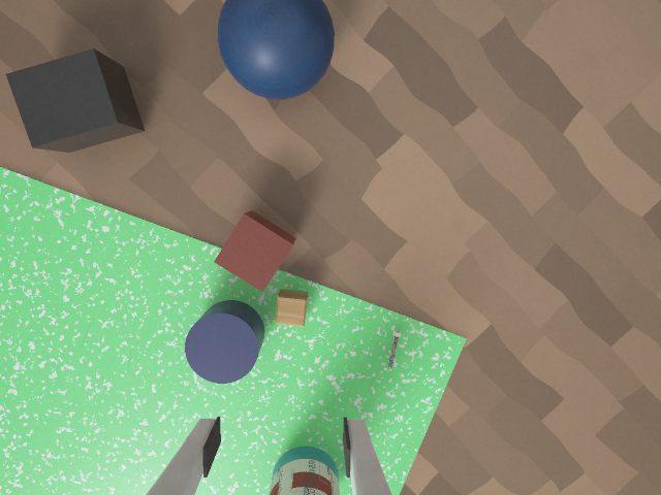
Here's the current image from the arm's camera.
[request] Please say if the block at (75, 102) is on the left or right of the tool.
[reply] left
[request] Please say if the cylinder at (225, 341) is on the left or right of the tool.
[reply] left
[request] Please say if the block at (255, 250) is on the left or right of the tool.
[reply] left
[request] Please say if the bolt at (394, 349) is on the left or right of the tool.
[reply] right
